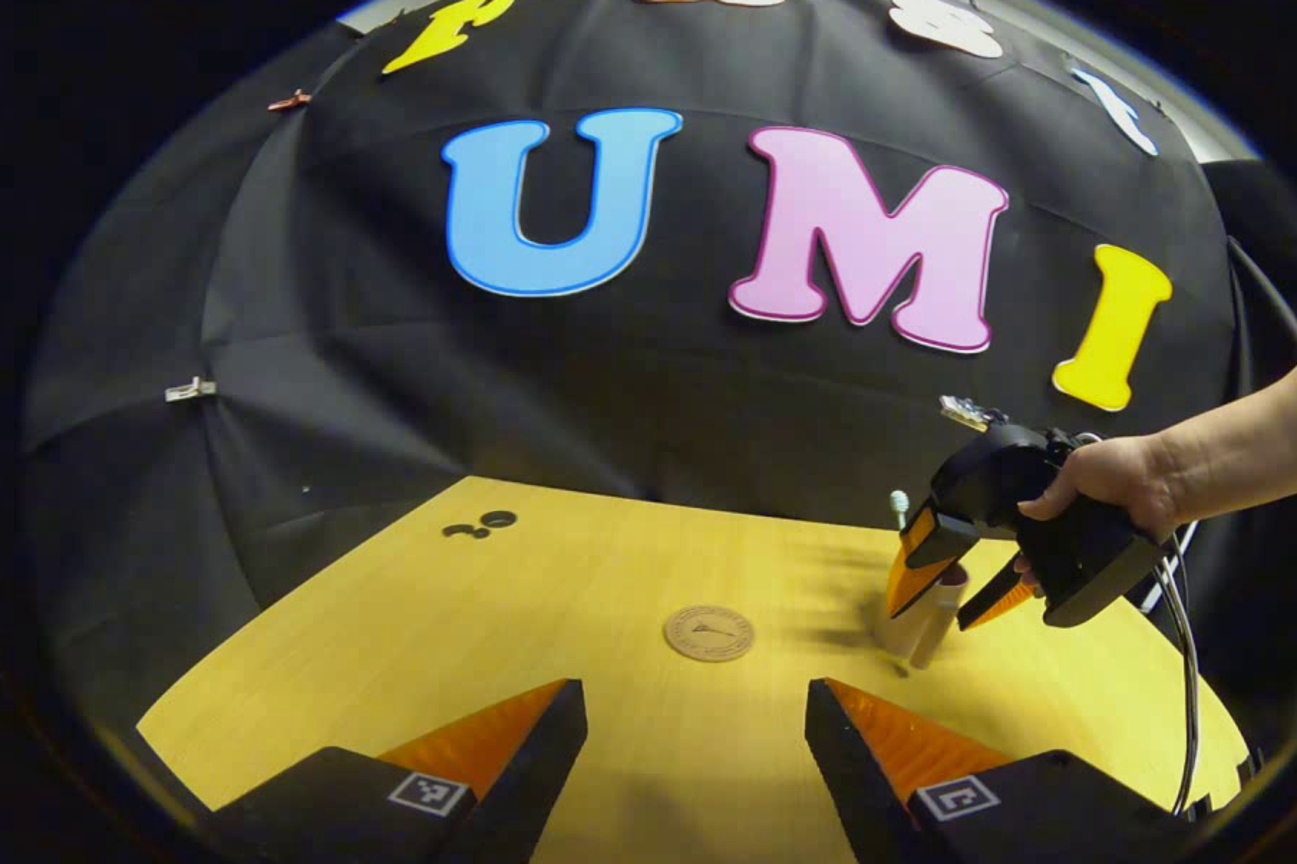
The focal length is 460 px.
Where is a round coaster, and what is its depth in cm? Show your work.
Location: (706, 630)
Edges: (664, 633), (752, 633)
Span in the image = 752 − 664 = 88 px
Physical span ≈ 8.7 cm
Depth = focal length × physical span / span in the image = 460 × 8.7 / 88 = 45.5 cm
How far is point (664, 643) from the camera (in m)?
0.409
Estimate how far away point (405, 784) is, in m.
0.064
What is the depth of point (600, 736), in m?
0.288
